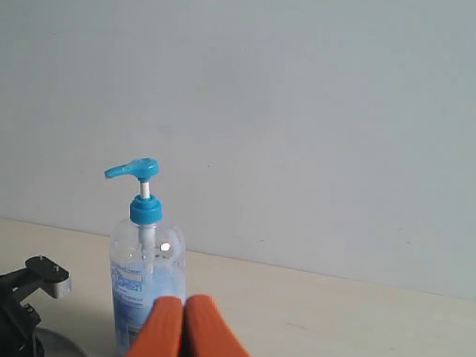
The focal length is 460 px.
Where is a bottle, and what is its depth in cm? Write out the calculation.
Position in the image: (146, 246)
Edges: (110, 259), (185, 254)
Span in the image = sqrt((185 - 110)^2 + (259 - 254)^2) = 75 px
Real span: about 8.5 cm
Distance = focal length * real span / span in the image = 460 * 8.5 / 75 = 52.1 cm
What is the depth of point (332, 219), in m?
0.711
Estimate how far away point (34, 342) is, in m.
0.462
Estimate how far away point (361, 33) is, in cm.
58.6
